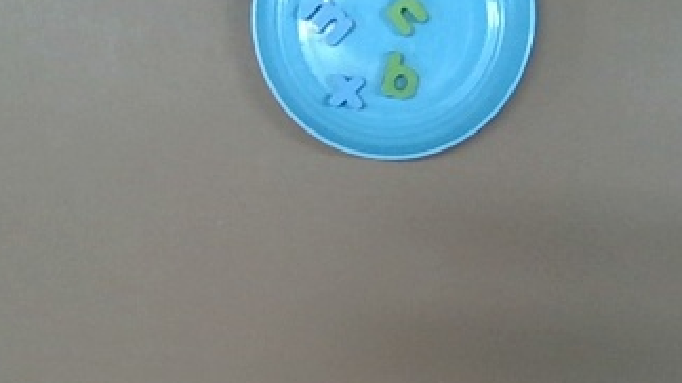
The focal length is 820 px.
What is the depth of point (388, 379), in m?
0.638
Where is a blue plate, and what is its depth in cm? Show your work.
Location: (394, 3)
Edges: (253, 15), (535, 15)
Apparent size = 535 - 253 = 282 px
True size ≈ 20.0 cm
Distance = focal length × true size / apparent size = 820 × 20.0 / 282 = 58.2 cm
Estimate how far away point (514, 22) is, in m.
0.583
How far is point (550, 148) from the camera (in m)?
0.611
